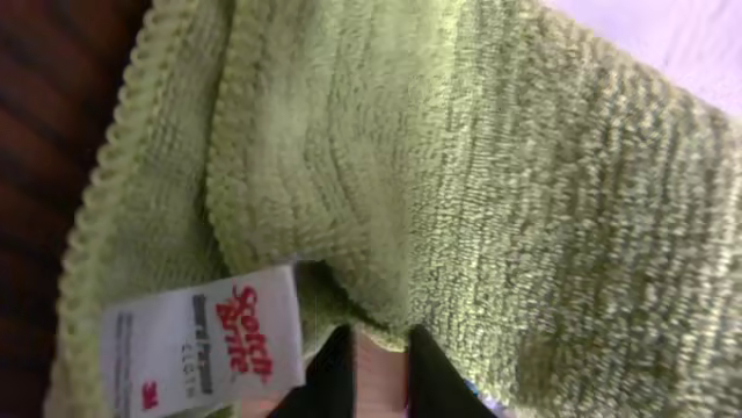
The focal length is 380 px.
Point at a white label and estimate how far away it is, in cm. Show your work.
Pixel: (203, 341)
Edge pixels: (101, 371), (301, 326)
Apparent size = sqrt((301 - 101)^2 + (371 - 326)^2) = 205 px
Actual size: about 3.3 cm
Distance = focal length * actual size / apparent size = 380 * 3.3 / 205 = 6.1 cm
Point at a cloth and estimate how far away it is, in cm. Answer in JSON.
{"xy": [464, 152], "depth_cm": 10.6}
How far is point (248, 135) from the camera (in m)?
0.078
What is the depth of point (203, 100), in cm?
7.3
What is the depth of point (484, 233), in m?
0.103
